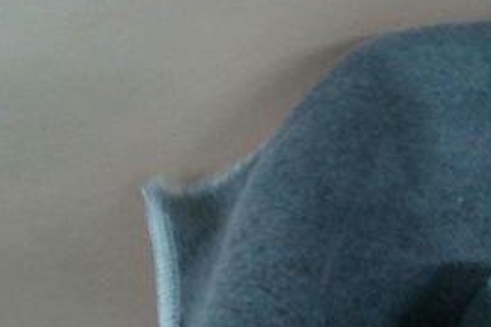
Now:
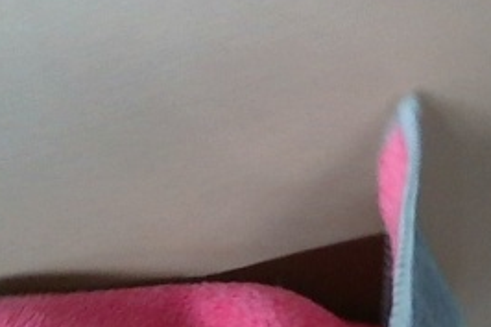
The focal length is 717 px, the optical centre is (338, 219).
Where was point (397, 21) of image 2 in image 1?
[15, 36]
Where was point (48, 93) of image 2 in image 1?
out of view
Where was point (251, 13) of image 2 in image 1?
out of view
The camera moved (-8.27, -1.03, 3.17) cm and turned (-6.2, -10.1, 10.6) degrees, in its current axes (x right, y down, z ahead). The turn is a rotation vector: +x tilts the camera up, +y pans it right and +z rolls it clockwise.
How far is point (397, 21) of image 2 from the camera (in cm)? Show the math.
Match in image 1: (15, 36)
Lens distortion: small
Corrected for the turn = (15, 36) rotated by (6.2, 10.1, -10.6) degrees = (116, 16)
Parallax in x = 116 − 397 = -281 px
Pixels from centre = 116 − 338 = -222 px
Depth = (focal length × move right − pixels from centre × move ahead) / parallax = (717 × (-8.27) − (-222) × 3.17) / (-281) = (-5929.59 − (-703.74)) / (-281) = -5225.85 / (-281) = 18.6 cm
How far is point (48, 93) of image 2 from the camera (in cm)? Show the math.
Match in image 1: out of view, so can't triangulate
Depth by eye ≈ 20.6 cm
